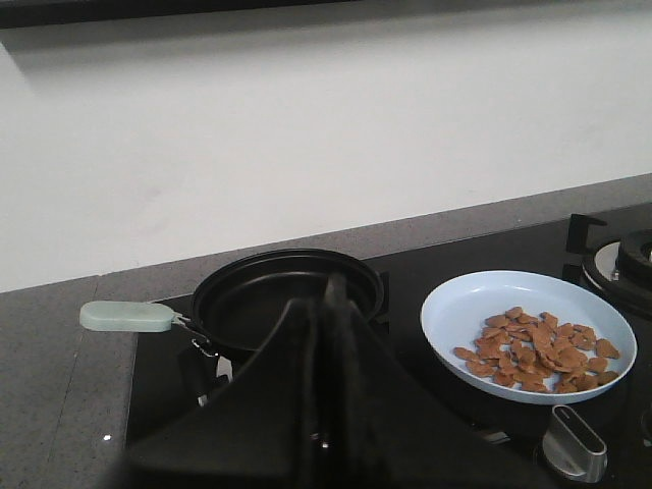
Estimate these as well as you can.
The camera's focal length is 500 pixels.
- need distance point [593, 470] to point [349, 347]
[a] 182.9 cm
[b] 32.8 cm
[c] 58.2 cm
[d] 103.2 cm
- [b] 32.8 cm
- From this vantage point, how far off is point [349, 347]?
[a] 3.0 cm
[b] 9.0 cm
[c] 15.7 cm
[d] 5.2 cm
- [b] 9.0 cm
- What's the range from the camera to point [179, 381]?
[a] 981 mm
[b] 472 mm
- [b] 472 mm
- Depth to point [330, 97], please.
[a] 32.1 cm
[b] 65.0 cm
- [b] 65.0 cm
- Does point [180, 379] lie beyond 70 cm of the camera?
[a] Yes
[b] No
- [b] No
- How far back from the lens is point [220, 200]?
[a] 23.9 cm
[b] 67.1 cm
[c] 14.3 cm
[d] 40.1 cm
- [b] 67.1 cm
